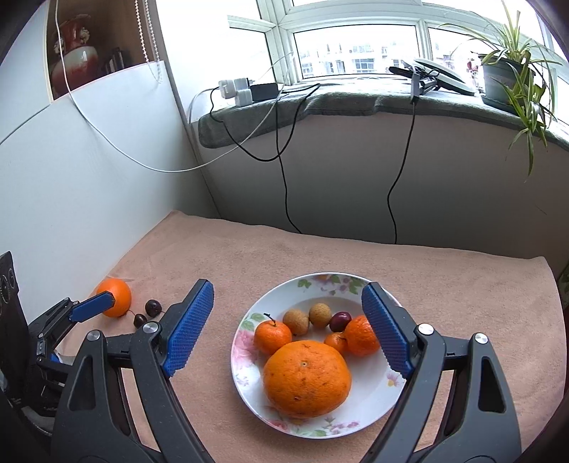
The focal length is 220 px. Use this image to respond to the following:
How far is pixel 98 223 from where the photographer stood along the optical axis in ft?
1.062

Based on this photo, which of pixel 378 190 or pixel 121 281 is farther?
pixel 378 190

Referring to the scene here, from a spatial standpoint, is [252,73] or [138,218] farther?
[252,73]

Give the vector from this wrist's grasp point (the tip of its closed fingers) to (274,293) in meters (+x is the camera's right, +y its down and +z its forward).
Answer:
(-0.015, 0.039, 0.108)

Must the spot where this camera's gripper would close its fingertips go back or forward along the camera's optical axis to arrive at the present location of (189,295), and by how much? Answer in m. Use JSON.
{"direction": "back", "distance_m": 0.037}

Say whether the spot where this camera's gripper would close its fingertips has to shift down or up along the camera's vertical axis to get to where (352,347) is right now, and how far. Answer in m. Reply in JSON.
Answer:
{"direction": "down", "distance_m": 0.073}

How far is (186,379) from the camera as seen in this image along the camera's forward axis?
187 mm

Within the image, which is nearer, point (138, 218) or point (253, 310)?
point (253, 310)

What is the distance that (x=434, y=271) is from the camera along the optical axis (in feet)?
0.773

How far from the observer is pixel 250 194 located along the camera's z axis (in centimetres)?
53.7

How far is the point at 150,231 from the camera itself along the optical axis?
450mm

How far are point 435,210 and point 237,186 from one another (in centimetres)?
45.8

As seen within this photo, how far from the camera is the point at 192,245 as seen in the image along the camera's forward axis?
1.263ft

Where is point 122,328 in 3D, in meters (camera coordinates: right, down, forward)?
(-0.266, 0.167, 0.252)

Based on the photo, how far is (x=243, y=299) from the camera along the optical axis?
273mm

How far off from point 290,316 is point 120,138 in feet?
1.533

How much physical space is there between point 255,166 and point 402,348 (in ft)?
1.512

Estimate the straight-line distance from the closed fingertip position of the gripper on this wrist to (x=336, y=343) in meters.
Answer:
0.102

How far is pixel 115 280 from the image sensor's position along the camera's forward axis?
280 mm

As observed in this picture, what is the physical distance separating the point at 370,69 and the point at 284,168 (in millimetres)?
880

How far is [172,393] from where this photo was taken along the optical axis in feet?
0.145

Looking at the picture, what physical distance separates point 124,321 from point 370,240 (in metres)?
0.512

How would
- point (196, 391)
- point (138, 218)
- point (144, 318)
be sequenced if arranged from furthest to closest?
point (138, 218) → point (144, 318) → point (196, 391)

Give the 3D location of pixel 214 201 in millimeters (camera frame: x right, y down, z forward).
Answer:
(-213, -71, 631)

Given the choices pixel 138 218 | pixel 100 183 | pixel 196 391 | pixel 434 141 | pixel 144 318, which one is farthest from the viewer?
pixel 138 218

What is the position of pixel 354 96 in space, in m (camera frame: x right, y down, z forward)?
(0.115, -0.215, 0.309)

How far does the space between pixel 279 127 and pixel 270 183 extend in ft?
0.436
